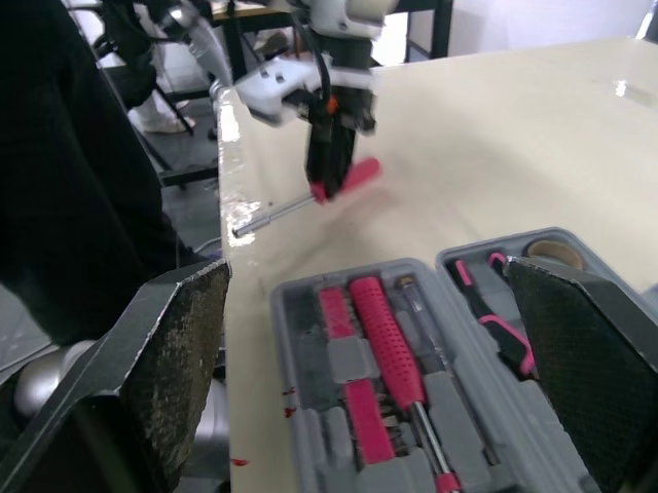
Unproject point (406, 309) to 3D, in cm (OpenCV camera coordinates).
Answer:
(5.4, 4.4, 28.5)

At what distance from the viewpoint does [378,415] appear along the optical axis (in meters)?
0.222

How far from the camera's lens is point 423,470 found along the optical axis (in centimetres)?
20.0

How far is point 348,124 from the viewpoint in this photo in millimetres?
324

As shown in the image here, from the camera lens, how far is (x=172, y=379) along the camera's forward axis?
0.066 m

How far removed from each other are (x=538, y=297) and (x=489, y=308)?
202 mm

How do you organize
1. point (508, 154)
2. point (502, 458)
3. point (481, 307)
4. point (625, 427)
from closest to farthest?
point (625, 427) < point (502, 458) < point (481, 307) < point (508, 154)

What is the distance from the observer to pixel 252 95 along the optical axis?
0.284 m

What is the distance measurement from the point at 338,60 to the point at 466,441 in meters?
0.265

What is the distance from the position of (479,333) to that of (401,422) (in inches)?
3.11

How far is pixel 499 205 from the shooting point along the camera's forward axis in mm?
387

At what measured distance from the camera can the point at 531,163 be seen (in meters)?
0.444

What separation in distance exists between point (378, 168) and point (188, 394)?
0.393m

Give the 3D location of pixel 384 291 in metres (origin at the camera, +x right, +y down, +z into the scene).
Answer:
(0.040, 0.033, 0.298)

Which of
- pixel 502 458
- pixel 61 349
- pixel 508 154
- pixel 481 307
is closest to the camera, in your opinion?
pixel 502 458

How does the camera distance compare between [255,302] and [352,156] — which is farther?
[352,156]

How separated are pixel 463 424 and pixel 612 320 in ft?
0.588

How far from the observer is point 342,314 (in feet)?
0.911

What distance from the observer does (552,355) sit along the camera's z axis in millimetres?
82

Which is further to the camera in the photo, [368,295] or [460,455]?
[368,295]

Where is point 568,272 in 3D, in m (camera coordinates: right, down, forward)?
(0.048, 0.005, 0.081)

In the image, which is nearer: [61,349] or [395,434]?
[395,434]

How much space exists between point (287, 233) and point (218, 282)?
0.284 meters
